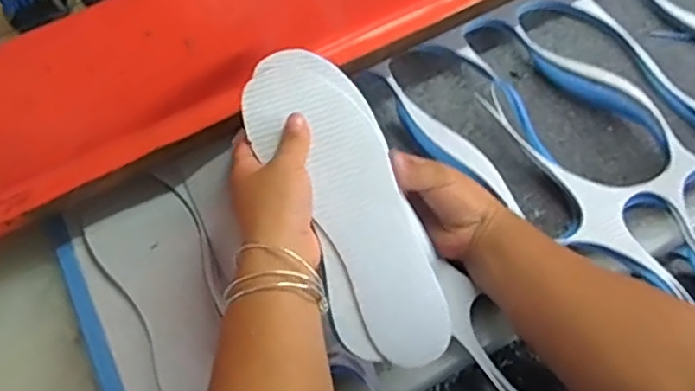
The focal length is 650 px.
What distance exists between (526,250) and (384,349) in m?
0.15

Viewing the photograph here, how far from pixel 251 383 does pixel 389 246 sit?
149 millimetres

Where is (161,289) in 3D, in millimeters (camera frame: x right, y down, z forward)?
(-161, 81, 562)

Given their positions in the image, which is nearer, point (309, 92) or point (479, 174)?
point (309, 92)

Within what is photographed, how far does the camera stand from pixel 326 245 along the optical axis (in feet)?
1.55

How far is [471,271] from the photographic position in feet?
1.81

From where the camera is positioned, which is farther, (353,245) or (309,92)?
(309,92)

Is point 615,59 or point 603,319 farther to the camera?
point 615,59

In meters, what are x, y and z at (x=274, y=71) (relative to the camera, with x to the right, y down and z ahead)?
(-0.059, -0.101, 0.528)

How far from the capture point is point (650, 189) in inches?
23.07

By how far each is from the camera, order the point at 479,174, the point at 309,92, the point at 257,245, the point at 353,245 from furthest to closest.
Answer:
the point at 479,174
the point at 309,92
the point at 353,245
the point at 257,245

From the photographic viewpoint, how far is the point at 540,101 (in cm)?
66.7

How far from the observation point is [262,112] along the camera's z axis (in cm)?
51.3

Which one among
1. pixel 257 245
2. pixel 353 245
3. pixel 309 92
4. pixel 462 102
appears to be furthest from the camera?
pixel 462 102

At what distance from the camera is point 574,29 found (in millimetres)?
702

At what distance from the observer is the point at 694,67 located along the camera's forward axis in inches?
26.29

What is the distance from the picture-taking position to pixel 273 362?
1.259ft

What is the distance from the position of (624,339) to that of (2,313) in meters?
0.51

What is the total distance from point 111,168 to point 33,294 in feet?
0.46

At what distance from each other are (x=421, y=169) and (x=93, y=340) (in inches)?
12.10

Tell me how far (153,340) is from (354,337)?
18.7 cm

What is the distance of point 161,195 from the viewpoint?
61.4 cm

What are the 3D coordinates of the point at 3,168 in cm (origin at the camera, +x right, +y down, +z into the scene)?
(-27.3, -2.2, 51.6)
